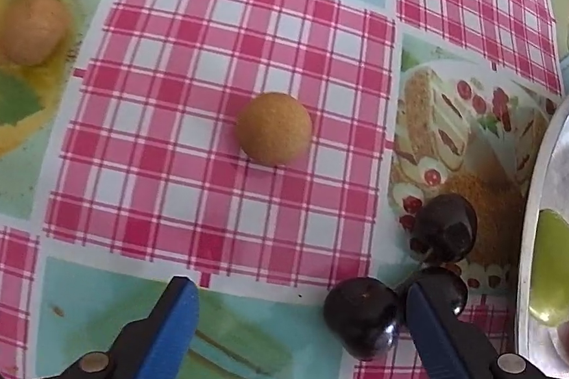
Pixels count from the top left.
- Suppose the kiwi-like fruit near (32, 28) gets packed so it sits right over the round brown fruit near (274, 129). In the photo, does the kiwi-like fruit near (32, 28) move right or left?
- Right.
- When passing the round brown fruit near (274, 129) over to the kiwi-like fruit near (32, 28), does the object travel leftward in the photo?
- Yes.
